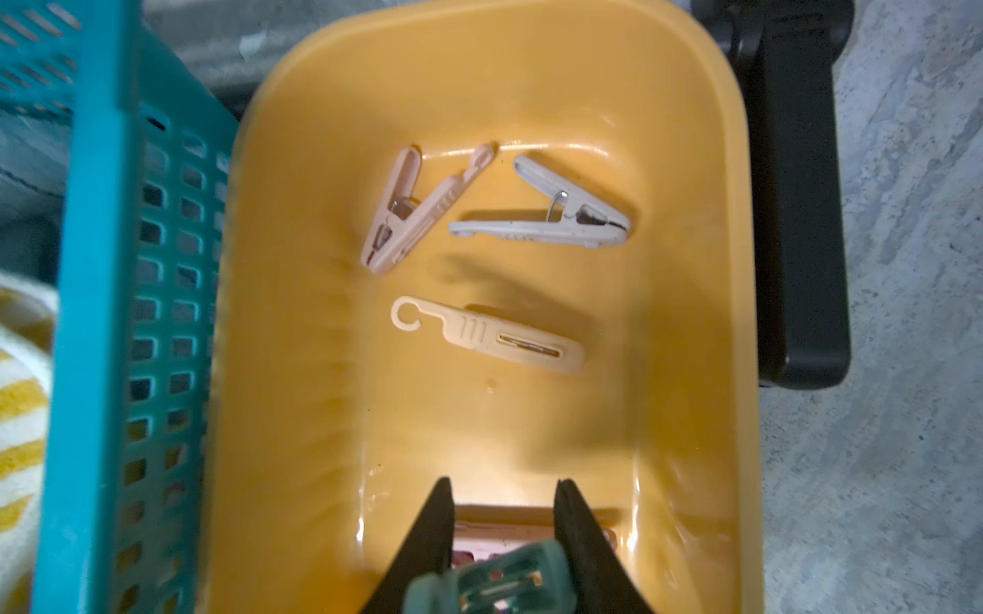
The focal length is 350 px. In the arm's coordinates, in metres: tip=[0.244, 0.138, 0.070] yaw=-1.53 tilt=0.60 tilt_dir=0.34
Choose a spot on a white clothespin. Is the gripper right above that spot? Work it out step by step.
White clothespin: at (592, 224)
Going straight down, the gripper lands at: (530, 437)
Gap right in the image: about 0.029 m
Gap up in the image: about 0.089 m
Image right, in the arm's axes = (cos(yaw), sin(yaw)) = (cos(-1.53), sin(-1.53)) = (0.041, -0.999)
Image up, in the arm's axes = (-sin(yaw), cos(yaw)) = (0.999, 0.041)
Move = gap right * image right + gap up * image up = 0.029 * (0.041, -0.999) + 0.089 * (0.999, 0.041) = (0.090, -0.025) m
Target = tip + move = (0.244, 0.138) + (0.090, -0.025) = (0.334, 0.113) m
Length of the move = sqrt(0.090^2 + (-0.025)^2) = 0.093 m
Lined up (within 0.02 m)? 0.093 >= 0.02, so no
